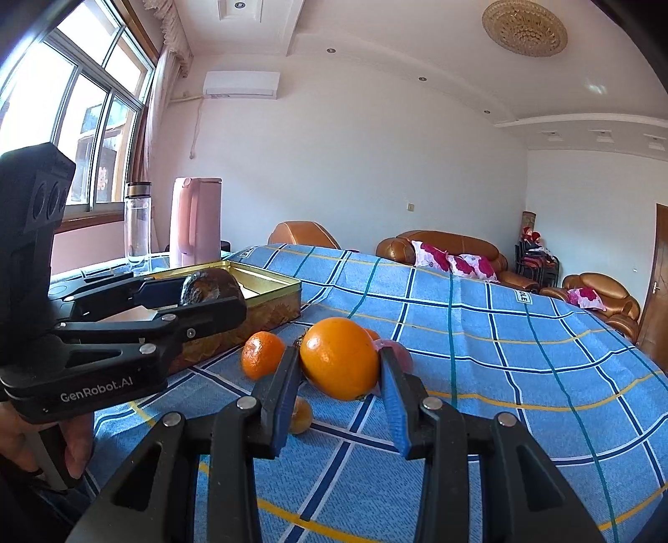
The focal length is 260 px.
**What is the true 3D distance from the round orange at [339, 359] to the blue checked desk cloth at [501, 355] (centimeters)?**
Around 30.0 cm.

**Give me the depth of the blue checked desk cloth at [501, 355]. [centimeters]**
Around 29.1 cm.

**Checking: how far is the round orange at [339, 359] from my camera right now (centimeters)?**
Around 10.2 cm.

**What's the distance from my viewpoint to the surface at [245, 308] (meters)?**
Around 0.142 m.

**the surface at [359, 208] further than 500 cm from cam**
No.

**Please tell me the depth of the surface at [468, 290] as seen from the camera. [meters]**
Around 0.434 m.

